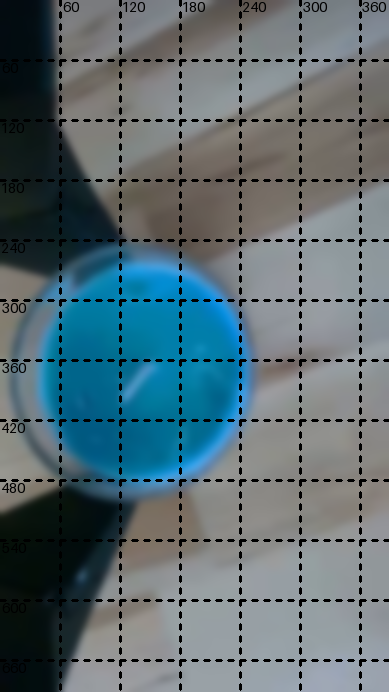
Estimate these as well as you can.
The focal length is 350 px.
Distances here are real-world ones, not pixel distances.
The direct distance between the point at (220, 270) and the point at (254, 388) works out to 3.9cm.
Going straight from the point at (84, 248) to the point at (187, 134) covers 7.6cm.
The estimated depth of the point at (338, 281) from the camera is 10.7cm.
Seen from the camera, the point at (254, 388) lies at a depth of 10.8cm.
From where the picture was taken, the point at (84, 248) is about 7.1cm away.
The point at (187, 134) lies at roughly 12.0cm from the camera.
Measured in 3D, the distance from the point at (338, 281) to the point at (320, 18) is 9.1cm.
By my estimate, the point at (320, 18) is 11.6cm from the camera.
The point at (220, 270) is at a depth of 11.4cm.
